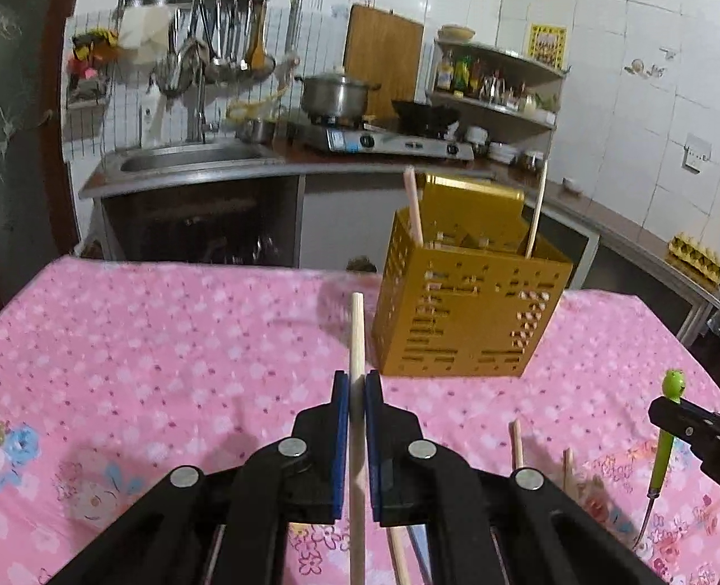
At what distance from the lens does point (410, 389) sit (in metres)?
0.296

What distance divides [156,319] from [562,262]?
400 mm

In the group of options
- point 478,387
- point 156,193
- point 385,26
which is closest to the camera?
point 478,387

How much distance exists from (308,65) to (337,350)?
1433mm

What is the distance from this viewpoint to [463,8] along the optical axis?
1448 mm

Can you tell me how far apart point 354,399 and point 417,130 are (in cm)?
144.3

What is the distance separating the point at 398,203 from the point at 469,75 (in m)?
0.963

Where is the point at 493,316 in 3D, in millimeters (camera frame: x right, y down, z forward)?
(114, 20, 281)

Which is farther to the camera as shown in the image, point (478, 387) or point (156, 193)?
point (156, 193)

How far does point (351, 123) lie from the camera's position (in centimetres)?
116.0

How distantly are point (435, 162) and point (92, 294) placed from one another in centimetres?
123.4

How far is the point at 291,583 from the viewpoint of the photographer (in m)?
0.144

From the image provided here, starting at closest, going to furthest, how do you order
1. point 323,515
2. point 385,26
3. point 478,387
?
point 323,515
point 478,387
point 385,26

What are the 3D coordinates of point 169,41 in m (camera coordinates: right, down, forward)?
(-0.688, -0.917, 0.866)

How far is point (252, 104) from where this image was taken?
1.200 m

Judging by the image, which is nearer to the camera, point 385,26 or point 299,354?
point 299,354

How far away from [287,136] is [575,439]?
1.353 metres

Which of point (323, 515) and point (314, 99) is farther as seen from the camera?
point (314, 99)

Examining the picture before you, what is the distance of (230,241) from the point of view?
4.177 feet

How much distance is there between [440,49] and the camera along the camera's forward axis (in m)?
1.540

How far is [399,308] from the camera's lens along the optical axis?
27.2cm

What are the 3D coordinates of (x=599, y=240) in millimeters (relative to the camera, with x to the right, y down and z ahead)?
(899, -196, 1063)

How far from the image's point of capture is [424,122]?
130.8cm
